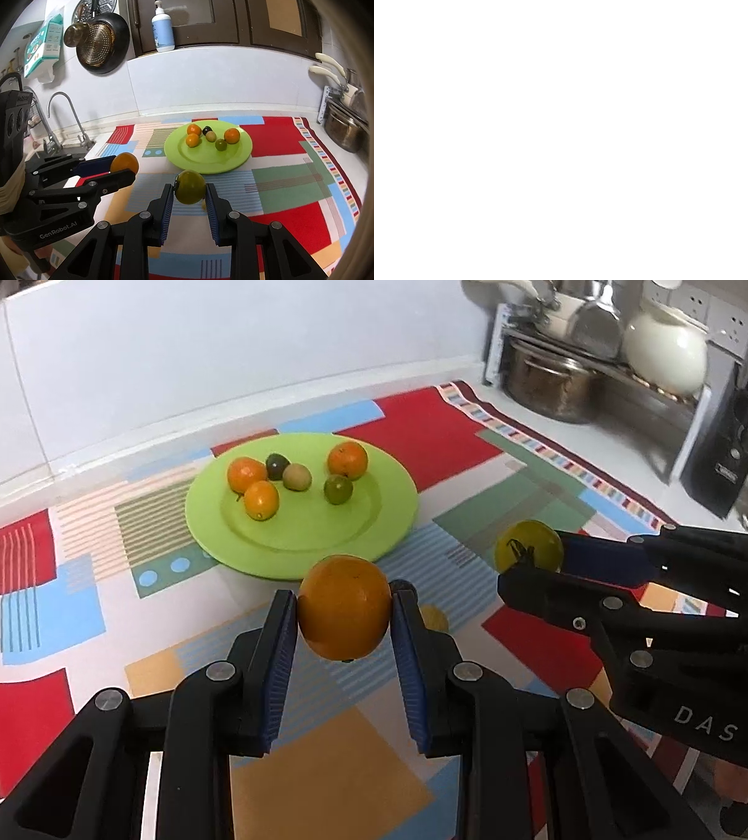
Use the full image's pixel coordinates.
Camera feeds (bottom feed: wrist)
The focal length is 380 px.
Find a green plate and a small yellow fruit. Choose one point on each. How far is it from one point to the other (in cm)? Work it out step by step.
Green plate: at (385, 527), depth ≈ 32.6 cm
Small yellow fruit: at (435, 617), depth ≈ 24.4 cm
Difference across the image ≈ 6.3 cm
Depth difference = 32.6 - 24.4 = 8.2 cm
Straight-line distance = sqrt(difference across the image^2 + depth difference^2) = sqrt(6.3^2 + 8.2^2) = 10.3 cm
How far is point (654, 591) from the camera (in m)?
0.28
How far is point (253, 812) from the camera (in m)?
0.15
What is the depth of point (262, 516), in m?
0.33
